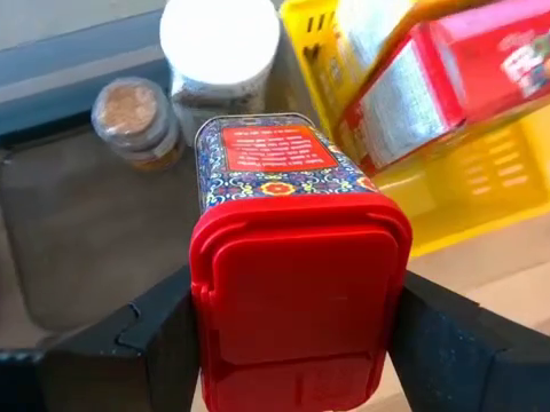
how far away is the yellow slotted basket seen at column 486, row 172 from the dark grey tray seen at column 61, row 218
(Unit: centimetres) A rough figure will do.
27 cm

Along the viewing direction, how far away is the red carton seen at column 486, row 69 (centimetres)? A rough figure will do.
13 cm

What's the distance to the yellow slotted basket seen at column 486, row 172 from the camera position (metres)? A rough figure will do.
0.23 m

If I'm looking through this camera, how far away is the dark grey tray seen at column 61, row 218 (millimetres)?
227 mm

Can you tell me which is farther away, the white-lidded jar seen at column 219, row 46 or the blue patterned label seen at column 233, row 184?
the white-lidded jar

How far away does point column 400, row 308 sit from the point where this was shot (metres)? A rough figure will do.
0.09 m

